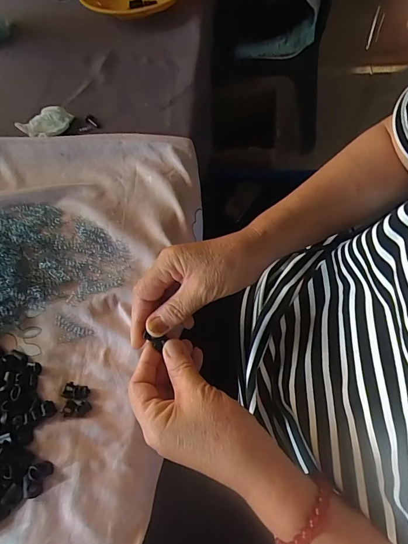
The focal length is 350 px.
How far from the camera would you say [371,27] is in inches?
68.78

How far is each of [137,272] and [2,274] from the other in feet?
0.506

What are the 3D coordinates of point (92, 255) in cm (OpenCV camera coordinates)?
(-13.9, -2.0, 43.1)

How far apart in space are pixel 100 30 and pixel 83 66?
7.2 cm

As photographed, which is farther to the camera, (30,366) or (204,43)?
(204,43)

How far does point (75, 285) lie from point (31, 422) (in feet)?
0.498

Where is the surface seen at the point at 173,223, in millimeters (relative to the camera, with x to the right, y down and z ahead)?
(-40, -64, 454)

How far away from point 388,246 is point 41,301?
35.5 centimetres

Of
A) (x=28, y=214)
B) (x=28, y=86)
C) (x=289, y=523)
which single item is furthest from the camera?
(x=28, y=86)

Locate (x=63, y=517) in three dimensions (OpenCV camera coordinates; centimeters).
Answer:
(-12.2, 21.2, 29.9)

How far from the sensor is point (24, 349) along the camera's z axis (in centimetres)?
37.7

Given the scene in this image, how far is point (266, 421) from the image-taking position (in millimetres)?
316

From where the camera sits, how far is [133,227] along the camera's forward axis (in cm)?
44.7

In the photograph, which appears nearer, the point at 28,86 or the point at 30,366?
the point at 30,366

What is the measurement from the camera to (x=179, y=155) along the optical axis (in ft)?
1.633

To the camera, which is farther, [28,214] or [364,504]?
[28,214]

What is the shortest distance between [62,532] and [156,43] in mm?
748

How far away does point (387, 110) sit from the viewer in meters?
2.383

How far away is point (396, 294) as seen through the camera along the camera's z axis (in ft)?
0.827

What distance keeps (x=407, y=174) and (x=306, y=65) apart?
28.30 inches

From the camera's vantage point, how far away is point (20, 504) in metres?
0.307

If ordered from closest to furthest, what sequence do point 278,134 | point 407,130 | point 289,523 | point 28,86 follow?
point 289,523 → point 407,130 → point 28,86 → point 278,134

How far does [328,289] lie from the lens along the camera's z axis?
0.335m
